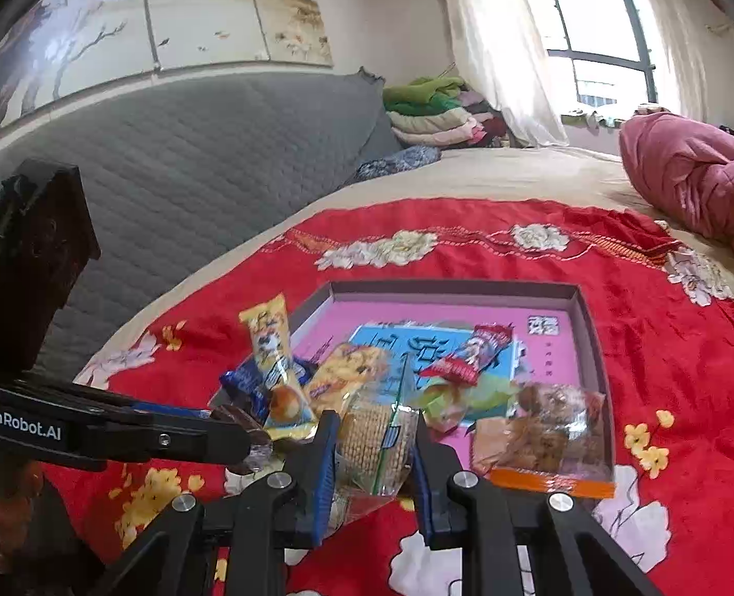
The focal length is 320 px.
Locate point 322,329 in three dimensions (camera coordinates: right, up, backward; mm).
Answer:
(-51, -36, -362)

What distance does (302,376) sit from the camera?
249 mm

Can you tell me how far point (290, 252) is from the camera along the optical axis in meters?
0.608

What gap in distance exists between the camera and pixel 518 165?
39.74 inches

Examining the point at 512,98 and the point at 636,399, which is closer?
the point at 636,399

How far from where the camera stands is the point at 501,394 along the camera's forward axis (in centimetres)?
19.6

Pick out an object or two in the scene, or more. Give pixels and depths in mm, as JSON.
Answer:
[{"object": "grey padded headboard", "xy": [196, 156], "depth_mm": 721}]

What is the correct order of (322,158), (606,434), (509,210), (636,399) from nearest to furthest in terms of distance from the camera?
(606,434), (636,399), (509,210), (322,158)

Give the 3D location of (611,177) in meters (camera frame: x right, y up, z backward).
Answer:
(0.782, 0.423, -0.754)

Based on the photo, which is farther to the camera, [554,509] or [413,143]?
[413,143]

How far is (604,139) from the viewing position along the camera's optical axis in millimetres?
1869

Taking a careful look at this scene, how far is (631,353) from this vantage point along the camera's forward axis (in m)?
0.204

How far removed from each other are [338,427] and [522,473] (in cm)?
9.7

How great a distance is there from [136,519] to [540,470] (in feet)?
0.939

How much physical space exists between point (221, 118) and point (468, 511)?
3.468 feet

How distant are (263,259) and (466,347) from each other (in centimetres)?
48.5

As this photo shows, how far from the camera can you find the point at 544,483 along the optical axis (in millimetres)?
115

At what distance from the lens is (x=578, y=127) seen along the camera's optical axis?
6.439ft
